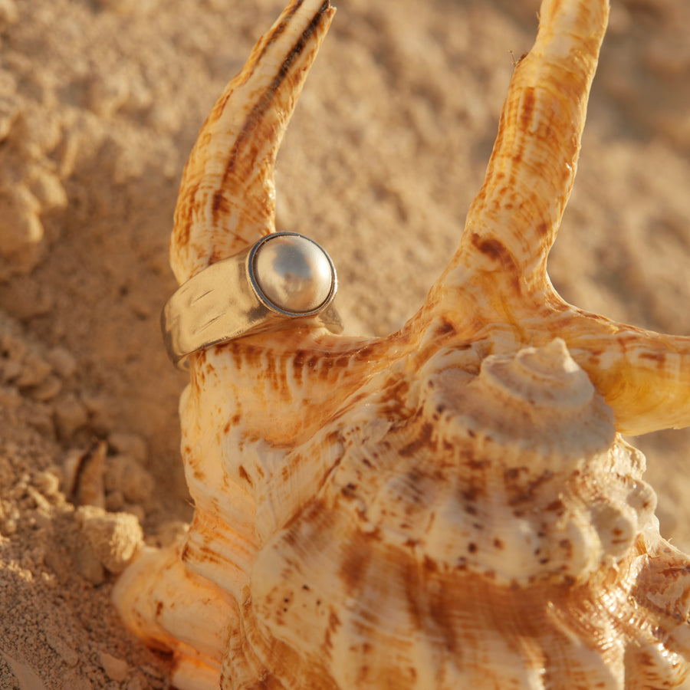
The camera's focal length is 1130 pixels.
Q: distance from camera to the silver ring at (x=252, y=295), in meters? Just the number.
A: 0.13
